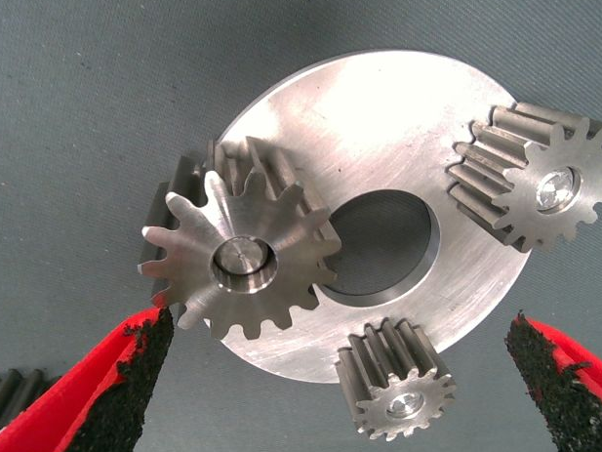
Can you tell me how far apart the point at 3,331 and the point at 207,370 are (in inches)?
2.97

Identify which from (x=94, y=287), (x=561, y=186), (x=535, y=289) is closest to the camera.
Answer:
(x=561, y=186)

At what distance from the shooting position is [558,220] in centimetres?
11.3

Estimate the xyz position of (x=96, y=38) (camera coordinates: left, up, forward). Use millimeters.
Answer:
(54, 50, 101)

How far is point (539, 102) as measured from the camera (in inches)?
5.31

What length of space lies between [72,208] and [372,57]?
0.335ft

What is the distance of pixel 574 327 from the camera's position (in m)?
0.199

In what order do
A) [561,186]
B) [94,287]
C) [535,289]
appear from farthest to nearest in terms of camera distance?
1. [535,289]
2. [94,287]
3. [561,186]

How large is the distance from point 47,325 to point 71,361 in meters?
0.019

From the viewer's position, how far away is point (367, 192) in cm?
13.6

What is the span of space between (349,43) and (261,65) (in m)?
0.027

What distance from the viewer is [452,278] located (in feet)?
0.510

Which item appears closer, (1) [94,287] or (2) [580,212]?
(2) [580,212]

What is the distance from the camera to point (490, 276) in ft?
0.520

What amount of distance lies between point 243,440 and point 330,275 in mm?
135

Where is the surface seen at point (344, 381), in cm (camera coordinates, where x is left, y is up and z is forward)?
(-1.8, -6.3, 15.4)

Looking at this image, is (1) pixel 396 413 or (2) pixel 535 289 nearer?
(1) pixel 396 413

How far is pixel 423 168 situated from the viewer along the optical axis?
12.8 centimetres

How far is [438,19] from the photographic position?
11.6 cm

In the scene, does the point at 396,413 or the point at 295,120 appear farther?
the point at 396,413

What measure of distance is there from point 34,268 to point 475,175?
0.148m

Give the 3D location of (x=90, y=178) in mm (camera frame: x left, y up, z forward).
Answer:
(65, 15, 117)

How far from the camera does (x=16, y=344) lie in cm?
13.8
